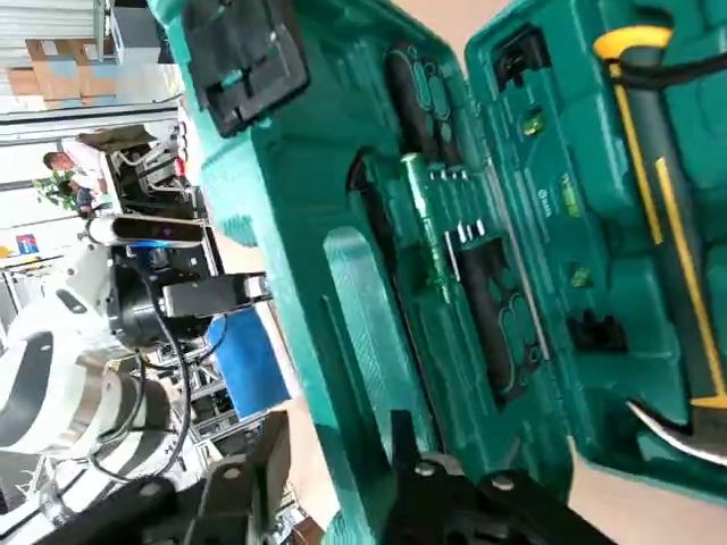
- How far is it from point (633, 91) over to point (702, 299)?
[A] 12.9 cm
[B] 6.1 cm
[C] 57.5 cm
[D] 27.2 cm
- A
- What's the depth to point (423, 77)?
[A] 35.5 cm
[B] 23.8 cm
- B
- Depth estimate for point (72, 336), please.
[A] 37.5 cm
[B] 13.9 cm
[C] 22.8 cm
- A
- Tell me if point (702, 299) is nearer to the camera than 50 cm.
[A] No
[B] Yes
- B
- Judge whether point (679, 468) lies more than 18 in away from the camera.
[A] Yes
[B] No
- B
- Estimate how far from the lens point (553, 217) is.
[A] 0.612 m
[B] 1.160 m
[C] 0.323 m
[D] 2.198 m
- C
